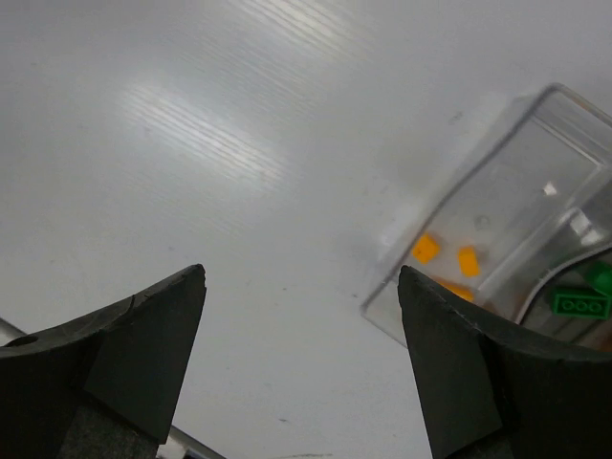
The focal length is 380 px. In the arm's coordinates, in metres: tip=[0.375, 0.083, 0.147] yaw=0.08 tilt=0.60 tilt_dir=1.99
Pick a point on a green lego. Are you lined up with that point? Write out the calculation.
Green lego: pixel (585, 303)
Spot straight below the gripper: (349, 196)
Offset right in the image ~ 0.164 m
Offset up in the image ~ -0.062 m
Image right, in the arm's axes = (cos(yaw), sin(yaw)) = (cos(0.08), sin(0.08)) = (0.997, 0.080)
Image up, in the arm's axes = (-sin(yaw), cos(yaw)) = (-0.080, 0.997)
Move = offset right * image right + offset up * image up = 0.164 * (0.997, 0.080) + (-0.062) * (-0.080, 0.997) = (0.168, -0.049) m
Target = tip + move = (0.375, 0.083) + (0.168, -0.049) = (0.543, 0.034) m
Distance to move = sqrt(0.168**2 + (-0.049)**2) = 0.175 m
Lined up (within 0.02 m)? 0.175 >= 0.02, so no
